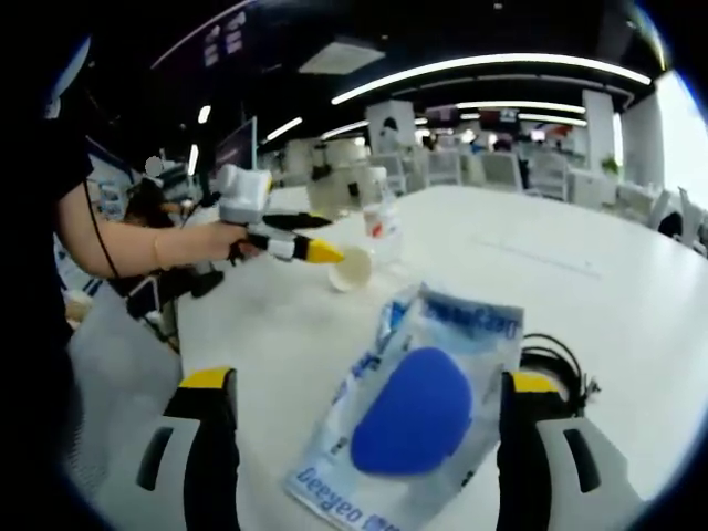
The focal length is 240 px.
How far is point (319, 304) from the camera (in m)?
0.36
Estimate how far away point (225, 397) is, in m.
0.07
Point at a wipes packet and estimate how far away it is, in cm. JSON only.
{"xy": [480, 334], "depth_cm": 16.6}
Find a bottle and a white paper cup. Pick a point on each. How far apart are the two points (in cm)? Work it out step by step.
Bottle: at (382, 220), depth ~ 36.9 cm
White paper cup: at (350, 273), depth ~ 36.3 cm
Gap across the image ~ 9.8 cm
Depth gap = 36.9 - 36.3 = 0.6 cm
Distance = sqrt(gap across the image**2 + depth gap**2) = sqrt(9.8**2 + 0.6**2) = 9.8 cm
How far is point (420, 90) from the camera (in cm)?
419.6
